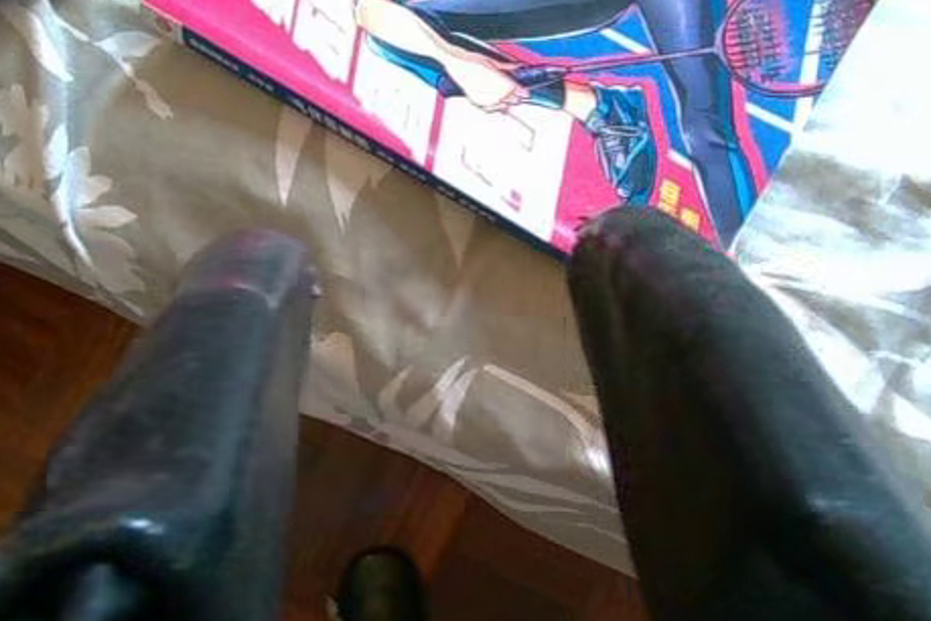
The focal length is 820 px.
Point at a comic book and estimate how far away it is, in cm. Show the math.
Pixel: (564, 43)
Endpoints: (211, 57), (840, 57)
Apparent size = 840 − 211 = 629 px
Real size ≈ 20.5 cm
Depth = focal length × real size / apparent size = 820 × 20.5 / 629 = 26.7 cm
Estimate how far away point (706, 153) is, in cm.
26.2
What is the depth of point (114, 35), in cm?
28.0
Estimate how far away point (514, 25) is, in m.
0.27
